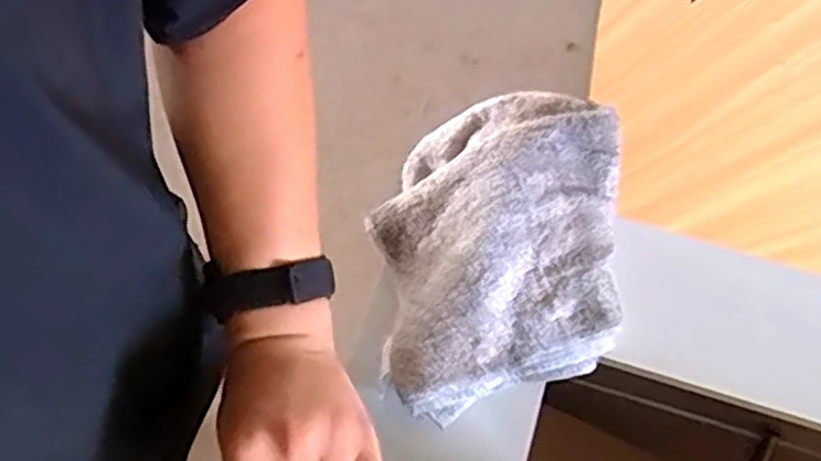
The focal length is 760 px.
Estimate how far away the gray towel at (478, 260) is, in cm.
52.7
